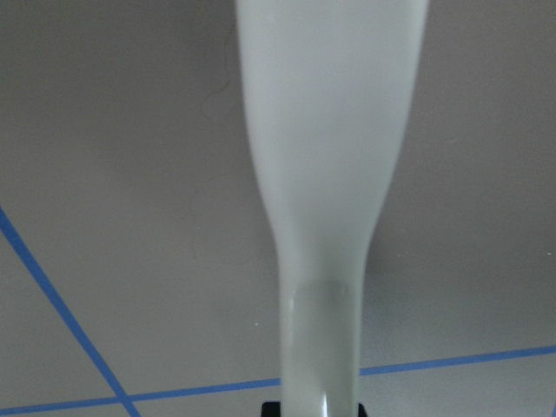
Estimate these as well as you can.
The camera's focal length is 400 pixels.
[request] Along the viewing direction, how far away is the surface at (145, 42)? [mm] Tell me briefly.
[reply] The surface at (145, 42) lies at roughly 207 mm from the camera.
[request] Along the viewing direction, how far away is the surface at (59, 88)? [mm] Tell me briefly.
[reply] The surface at (59, 88) lies at roughly 220 mm from the camera.
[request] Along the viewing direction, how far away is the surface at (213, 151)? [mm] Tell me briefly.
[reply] The surface at (213, 151) lies at roughly 240 mm from the camera.
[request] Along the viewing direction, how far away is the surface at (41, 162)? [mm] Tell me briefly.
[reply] The surface at (41, 162) lies at roughly 245 mm from the camera.
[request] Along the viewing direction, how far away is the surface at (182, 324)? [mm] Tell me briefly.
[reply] The surface at (182, 324) lies at roughly 321 mm from the camera.
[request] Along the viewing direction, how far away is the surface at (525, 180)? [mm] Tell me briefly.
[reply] The surface at (525, 180) lies at roughly 247 mm from the camera.
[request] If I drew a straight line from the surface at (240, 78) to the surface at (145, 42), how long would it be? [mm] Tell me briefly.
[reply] Measured in 3D, the distance from the surface at (240, 78) to the surface at (145, 42) is 51 mm.
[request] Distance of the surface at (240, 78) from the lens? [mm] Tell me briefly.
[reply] Seen from the camera, the surface at (240, 78) lies at a depth of 216 mm.
